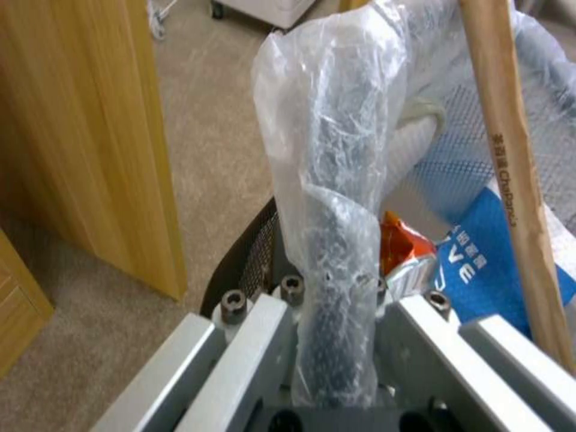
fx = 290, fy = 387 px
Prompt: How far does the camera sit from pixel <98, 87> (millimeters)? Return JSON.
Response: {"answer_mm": 297}

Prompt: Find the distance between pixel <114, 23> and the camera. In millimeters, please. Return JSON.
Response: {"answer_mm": 256}

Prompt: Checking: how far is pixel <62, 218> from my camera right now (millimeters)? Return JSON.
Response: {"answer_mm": 473}

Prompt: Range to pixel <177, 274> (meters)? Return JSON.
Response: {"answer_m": 0.454}

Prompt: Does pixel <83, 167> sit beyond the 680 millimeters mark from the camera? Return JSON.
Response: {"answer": false}

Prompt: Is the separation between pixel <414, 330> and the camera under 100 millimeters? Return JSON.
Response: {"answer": true}

